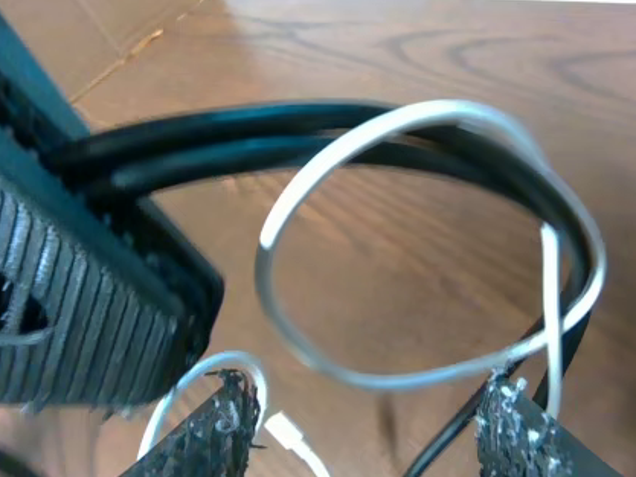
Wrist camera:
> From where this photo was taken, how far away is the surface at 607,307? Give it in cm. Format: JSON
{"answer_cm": 27.6}
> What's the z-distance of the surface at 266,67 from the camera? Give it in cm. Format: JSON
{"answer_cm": 64.7}
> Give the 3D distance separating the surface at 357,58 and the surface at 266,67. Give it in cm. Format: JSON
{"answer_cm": 13.7}
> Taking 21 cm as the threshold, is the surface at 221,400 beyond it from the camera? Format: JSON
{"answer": false}
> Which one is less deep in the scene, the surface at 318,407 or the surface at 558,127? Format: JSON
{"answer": "surface at 318,407"}
